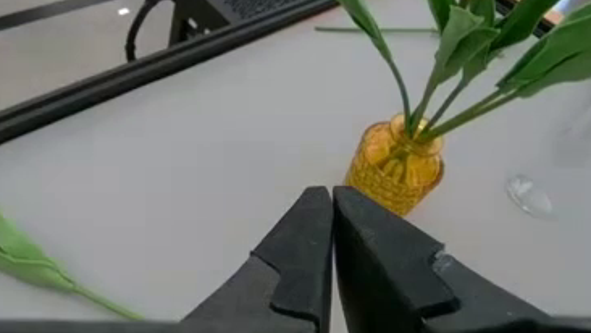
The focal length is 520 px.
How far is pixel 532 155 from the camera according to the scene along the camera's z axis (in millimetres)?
615

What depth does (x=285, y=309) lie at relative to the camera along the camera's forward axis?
0.062m

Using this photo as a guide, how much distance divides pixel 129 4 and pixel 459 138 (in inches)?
68.19

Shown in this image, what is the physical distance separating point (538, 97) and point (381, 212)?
27.25 inches

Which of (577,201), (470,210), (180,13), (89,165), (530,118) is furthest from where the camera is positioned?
(180,13)

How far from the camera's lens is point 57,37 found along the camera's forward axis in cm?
173.9

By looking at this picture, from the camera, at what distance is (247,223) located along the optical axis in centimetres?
43.5

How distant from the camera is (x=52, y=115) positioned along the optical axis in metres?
0.434

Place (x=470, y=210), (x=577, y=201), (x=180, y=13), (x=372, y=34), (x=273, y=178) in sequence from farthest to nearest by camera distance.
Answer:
(x=180, y=13) > (x=577, y=201) > (x=470, y=210) > (x=273, y=178) > (x=372, y=34)

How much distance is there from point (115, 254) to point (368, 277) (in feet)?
1.092

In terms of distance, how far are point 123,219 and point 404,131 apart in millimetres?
227

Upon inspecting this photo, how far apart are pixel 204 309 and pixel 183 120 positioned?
43.8cm

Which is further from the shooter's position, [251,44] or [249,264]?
[251,44]

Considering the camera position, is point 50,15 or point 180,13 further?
point 50,15

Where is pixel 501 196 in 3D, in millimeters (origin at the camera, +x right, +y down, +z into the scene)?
(212, 30, 551)

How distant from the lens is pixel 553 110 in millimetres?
693

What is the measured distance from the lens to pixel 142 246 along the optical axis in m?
0.391

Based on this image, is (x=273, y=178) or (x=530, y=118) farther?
(x=530, y=118)

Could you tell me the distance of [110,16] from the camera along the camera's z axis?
1.900 m

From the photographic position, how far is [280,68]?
1.906 feet

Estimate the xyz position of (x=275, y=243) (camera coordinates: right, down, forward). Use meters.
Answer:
(-0.003, 0.011, 0.080)

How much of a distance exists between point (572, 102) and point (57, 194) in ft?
2.159

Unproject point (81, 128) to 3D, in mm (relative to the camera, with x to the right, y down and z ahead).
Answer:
(-184, -33, 441)
